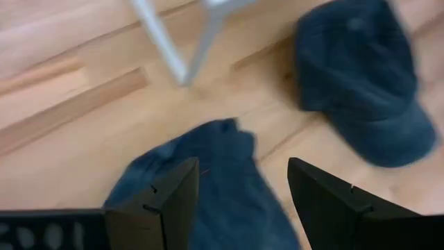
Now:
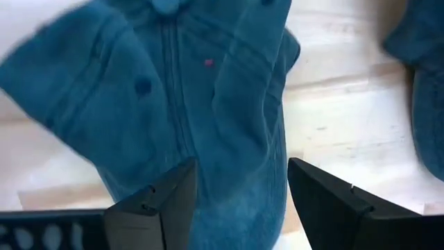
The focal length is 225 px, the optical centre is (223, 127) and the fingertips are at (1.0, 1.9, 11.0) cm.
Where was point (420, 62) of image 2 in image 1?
[327, 109]
